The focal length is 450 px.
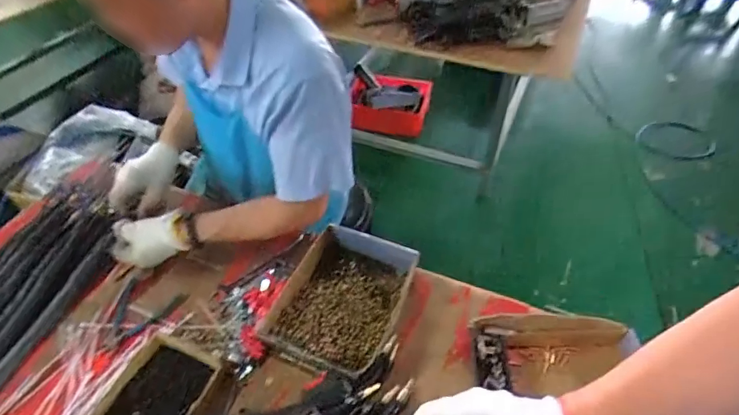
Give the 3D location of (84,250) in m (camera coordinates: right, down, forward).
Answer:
(-0.560, 0.084, 0.884)

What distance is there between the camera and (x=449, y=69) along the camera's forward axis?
6.819 feet

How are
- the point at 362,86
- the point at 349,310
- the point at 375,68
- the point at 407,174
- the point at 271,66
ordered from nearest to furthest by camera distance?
the point at 271,66 < the point at 349,310 < the point at 407,174 < the point at 362,86 < the point at 375,68

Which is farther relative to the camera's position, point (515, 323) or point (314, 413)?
point (515, 323)

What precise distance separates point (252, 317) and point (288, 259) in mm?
133

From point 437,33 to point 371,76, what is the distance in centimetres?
97.9

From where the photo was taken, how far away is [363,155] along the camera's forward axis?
1.984 meters

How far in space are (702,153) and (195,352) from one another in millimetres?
2593

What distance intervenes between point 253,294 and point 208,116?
0.333 meters

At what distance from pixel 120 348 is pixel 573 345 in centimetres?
73.8

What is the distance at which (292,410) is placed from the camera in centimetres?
60.0

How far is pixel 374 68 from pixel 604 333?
2270 millimetres

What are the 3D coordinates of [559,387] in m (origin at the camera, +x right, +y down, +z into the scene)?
(0.280, 0.265, 0.662)

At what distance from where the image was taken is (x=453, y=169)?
2.013 meters

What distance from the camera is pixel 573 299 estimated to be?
5.603 ft

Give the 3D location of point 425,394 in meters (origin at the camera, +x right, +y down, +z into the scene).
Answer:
(0.086, 0.289, 0.694)

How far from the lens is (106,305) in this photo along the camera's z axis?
2.701 feet

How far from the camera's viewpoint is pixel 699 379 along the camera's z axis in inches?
14.80

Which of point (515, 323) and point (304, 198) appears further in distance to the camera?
point (304, 198)

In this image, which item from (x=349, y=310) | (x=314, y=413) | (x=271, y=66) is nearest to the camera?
(x=314, y=413)

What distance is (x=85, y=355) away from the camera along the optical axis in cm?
75.2

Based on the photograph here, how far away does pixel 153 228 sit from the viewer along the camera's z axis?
0.770 meters

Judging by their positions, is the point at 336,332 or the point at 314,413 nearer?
the point at 314,413
